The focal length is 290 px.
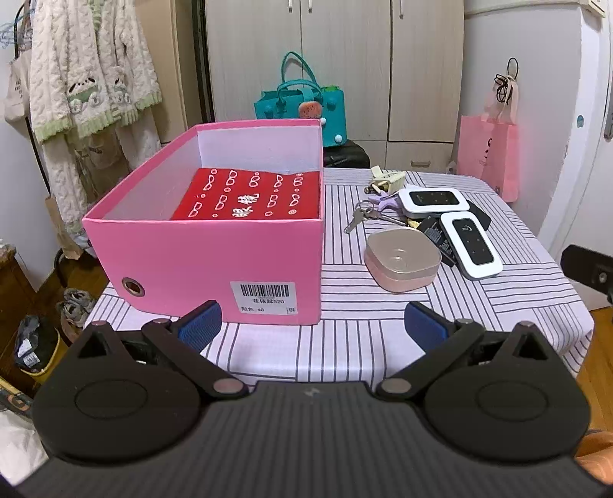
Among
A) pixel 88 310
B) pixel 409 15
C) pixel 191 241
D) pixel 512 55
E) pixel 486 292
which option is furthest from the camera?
pixel 88 310

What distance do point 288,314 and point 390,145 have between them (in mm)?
1131

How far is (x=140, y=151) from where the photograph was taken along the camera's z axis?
42.40 inches

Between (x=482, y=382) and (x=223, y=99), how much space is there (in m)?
1.18

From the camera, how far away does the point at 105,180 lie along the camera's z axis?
1175mm

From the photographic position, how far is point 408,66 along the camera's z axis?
38.79 inches

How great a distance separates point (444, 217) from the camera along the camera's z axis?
34.2 centimetres

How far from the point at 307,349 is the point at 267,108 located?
33.10 inches

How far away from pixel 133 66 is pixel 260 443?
1.26 meters

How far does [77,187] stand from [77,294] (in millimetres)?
640

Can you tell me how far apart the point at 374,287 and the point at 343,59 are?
1006mm

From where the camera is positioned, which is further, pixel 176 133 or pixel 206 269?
pixel 176 133

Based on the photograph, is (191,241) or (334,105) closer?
(191,241)

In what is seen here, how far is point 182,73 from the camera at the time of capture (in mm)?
1025

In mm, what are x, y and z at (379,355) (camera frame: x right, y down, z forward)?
(60, 102, 225)

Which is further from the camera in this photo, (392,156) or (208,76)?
(392,156)

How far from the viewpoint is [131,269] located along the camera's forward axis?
221 millimetres

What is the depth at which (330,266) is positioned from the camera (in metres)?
0.32

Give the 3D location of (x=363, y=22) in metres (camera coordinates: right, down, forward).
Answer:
(0.207, -0.836, 0.871)

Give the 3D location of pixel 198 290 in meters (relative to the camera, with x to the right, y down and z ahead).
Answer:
(-0.096, 0.047, 0.229)

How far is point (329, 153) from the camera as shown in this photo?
3.245 feet

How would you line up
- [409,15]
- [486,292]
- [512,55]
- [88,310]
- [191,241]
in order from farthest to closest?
1. [88,310]
2. [409,15]
3. [512,55]
4. [486,292]
5. [191,241]

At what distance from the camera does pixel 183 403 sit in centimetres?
4.9
